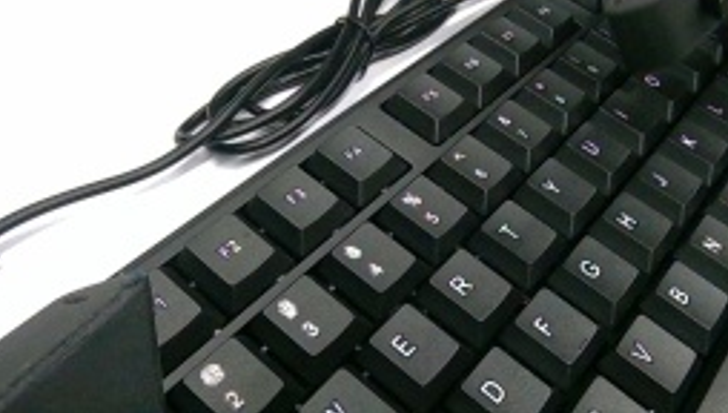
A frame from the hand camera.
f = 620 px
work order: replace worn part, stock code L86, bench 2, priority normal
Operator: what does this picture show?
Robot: a close-up of a black computer keyboard on a white surface, with a bundled black cable behind it.
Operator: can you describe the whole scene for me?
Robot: a black keyboard fills most of the view, running diagonally across a bright white surface. a black cable is looped and tied together at the upper left. dark gripper parts poke in at the lower left and upper right.
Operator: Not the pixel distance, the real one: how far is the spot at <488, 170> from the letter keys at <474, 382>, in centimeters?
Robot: 5
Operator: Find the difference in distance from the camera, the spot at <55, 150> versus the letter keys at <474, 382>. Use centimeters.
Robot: 6
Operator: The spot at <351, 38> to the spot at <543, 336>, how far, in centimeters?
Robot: 11
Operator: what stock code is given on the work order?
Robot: the stock code is L86.
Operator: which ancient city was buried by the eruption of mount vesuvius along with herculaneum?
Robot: it was pompeii, buried in 79 ad.
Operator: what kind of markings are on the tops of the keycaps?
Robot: they have light-coloured letters, numbers and symbols printed on them.
